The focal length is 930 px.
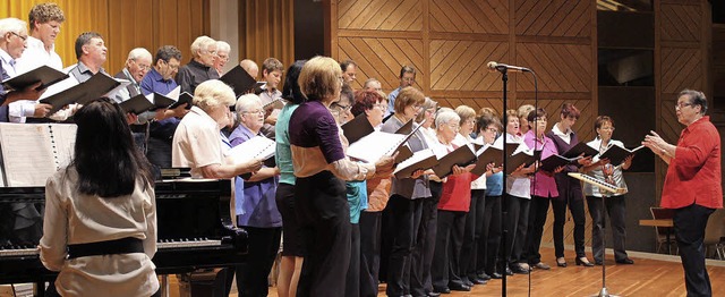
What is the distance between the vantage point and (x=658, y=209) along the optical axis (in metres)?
11.0

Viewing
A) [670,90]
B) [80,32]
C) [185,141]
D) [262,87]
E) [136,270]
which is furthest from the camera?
[670,90]

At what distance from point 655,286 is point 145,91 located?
13.6 feet

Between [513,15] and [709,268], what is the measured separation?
4529mm

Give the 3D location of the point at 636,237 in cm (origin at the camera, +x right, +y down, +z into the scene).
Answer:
(371, 120, 1257)

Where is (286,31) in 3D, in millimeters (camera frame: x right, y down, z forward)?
(-865, -1327, 10500)

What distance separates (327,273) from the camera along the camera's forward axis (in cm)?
406

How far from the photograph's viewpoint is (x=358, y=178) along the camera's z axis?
407 centimetres

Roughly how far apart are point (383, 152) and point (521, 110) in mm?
3890

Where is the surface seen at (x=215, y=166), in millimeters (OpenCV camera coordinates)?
(-691, 83, 4371)

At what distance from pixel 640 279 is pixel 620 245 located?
1.15 m

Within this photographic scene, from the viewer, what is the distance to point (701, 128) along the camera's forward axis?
6.21 metres

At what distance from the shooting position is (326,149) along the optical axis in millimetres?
3951

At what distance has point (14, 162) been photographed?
3.58m

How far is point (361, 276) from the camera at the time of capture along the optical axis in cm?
540

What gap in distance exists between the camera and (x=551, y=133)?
8.53 m

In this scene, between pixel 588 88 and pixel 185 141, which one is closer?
pixel 185 141

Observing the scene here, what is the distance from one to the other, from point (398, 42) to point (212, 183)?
24.1ft

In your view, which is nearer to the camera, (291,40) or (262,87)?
(262,87)

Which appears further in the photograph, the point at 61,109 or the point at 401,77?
the point at 401,77

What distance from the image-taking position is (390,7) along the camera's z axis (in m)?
11.0

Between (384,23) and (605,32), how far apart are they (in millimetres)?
3356

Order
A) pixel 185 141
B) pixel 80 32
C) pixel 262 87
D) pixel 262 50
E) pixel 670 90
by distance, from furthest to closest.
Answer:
pixel 670 90
pixel 262 50
pixel 80 32
pixel 262 87
pixel 185 141
